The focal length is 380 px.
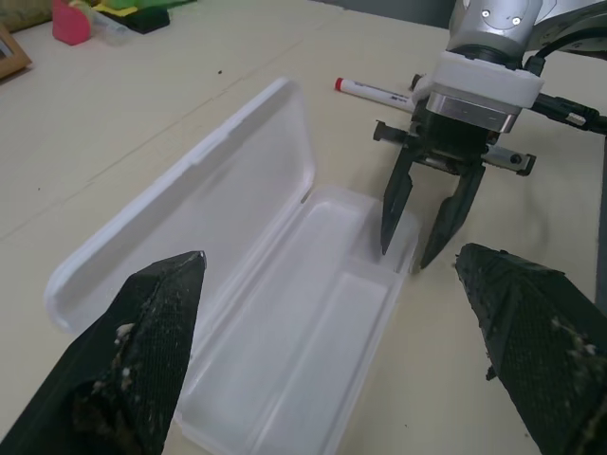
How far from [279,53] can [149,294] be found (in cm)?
50.7

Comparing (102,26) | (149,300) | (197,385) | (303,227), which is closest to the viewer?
(149,300)

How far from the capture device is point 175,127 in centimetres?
38.4

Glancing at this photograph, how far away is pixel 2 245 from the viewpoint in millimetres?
278

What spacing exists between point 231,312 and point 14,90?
423 millimetres

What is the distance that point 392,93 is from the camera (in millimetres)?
413

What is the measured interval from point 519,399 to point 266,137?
0.20 metres

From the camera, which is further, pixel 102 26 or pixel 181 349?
pixel 102 26

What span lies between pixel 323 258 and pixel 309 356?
72mm

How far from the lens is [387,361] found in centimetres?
21.7

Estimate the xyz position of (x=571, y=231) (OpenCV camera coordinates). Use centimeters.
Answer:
(21.0, 0.2, 29.0)

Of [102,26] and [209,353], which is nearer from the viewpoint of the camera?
[209,353]

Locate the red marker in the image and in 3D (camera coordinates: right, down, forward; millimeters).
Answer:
(380, 92), at (86, -153, 415)

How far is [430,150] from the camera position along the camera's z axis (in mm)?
226

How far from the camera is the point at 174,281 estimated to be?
80 mm

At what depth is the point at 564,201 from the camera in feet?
1.02

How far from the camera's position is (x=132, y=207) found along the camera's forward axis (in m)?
0.16

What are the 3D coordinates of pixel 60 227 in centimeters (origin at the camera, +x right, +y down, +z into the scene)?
(-19.1, -0.1, 29.1)
